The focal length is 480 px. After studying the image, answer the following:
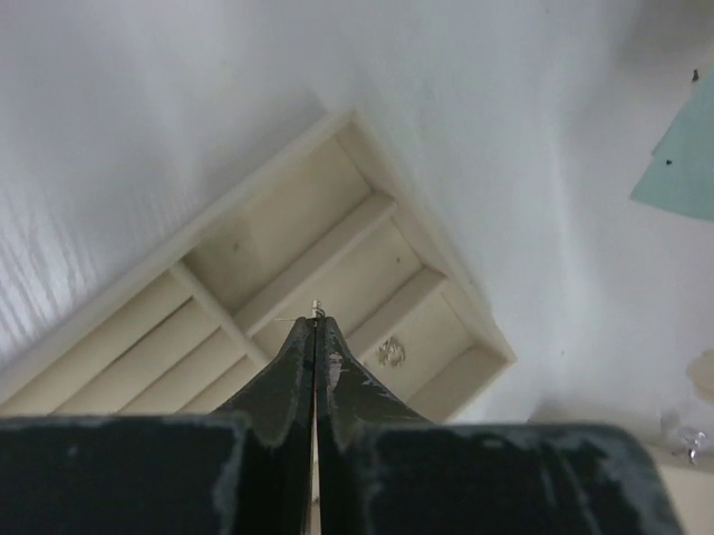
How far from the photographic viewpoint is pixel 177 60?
0.544 ft

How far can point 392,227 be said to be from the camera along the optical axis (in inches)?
8.17

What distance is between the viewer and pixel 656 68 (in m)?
0.25

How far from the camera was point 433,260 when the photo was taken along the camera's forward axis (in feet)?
0.67

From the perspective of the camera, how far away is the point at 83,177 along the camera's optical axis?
162 millimetres

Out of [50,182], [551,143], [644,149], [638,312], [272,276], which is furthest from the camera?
[638,312]

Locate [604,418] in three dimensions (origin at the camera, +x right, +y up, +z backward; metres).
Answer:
(0.143, -0.088, -0.290)

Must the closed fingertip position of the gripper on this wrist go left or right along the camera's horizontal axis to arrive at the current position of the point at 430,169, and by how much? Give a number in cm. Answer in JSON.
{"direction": "right", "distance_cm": 4.4}

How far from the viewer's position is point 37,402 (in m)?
0.16

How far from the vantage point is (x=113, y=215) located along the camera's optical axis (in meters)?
0.17

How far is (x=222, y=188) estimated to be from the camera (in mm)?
181

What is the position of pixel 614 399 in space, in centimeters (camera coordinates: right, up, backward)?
(14.9, -7.7, -28.9)

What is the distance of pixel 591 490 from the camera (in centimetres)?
3.2

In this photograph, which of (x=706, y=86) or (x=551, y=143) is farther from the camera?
(x=551, y=143)

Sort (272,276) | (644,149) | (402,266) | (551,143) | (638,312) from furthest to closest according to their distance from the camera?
(638,312) > (644,149) > (551,143) > (402,266) > (272,276)

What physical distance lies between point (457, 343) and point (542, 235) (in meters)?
0.07

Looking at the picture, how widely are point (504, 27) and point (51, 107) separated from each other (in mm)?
182

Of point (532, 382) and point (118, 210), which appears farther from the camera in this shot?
point (532, 382)

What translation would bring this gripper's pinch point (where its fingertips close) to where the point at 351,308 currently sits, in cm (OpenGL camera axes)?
(1.0, 0.2, -6.0)

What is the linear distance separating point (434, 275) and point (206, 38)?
128mm

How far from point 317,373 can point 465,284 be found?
11.6 cm

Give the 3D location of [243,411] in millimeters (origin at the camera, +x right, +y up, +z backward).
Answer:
(-19, -24, -78)

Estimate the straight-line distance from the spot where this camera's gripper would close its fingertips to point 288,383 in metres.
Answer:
0.06

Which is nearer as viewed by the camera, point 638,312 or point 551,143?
point 551,143

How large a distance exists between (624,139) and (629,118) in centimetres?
1.0

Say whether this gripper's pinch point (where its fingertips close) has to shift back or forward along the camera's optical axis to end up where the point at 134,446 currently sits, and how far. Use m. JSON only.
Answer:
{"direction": "back", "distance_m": 0.117}
